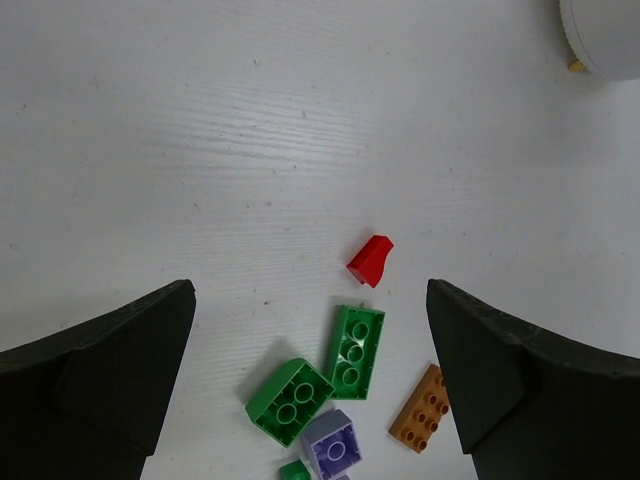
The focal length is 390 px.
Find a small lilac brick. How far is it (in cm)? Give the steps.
Position in the image: (330, 440)
Opposite edges: (308, 455), (355, 435)
Size in pixels = √((355 - 308)² + (455 - 435)²) = 51 px
True size ≈ 3.4 cm
Distance = focal length · true size / size in pixels = 390 · 3.4 / 51 = 26.0 cm
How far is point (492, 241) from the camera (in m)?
0.329
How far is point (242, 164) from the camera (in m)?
0.235
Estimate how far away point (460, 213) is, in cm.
31.1
